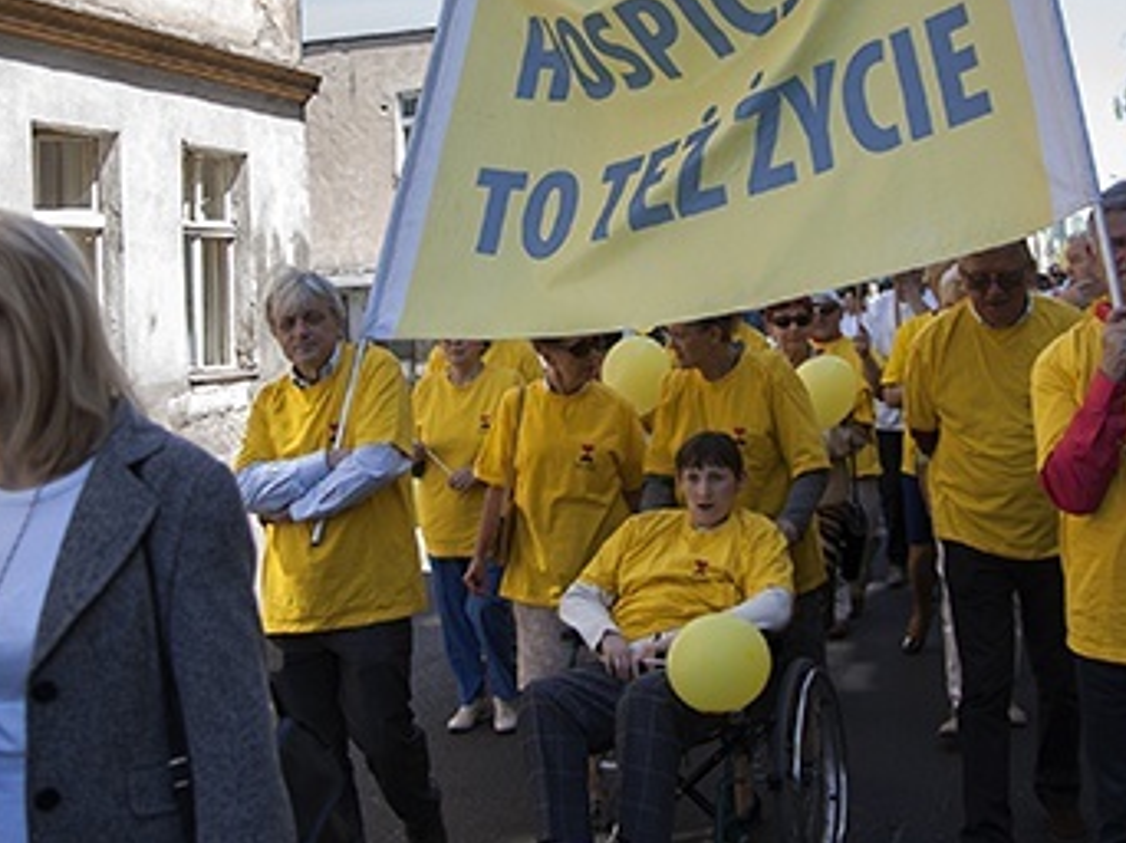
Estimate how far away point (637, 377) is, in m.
6.71
